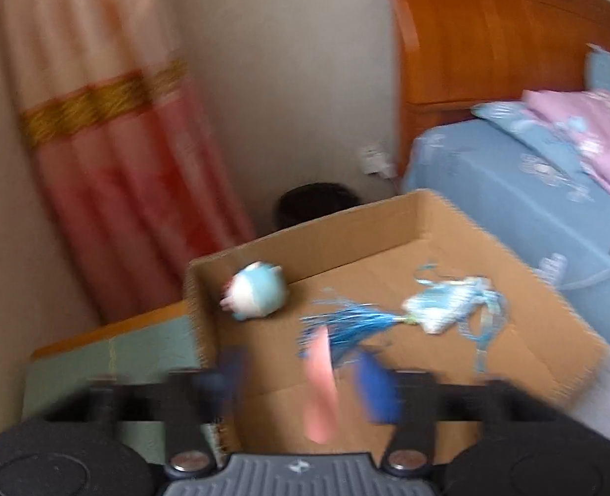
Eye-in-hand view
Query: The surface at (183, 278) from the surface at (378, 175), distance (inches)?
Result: roughly 32.4 inches
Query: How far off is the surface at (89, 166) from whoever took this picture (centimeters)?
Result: Roughly 53.3 centimeters from the viewpoint.
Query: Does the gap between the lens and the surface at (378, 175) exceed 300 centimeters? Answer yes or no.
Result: no
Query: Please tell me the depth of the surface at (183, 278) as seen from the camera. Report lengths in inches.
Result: 27.7 inches from the camera.
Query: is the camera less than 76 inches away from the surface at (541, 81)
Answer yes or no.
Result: yes
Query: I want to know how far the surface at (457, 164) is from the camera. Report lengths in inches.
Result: The depth is 34.8 inches.
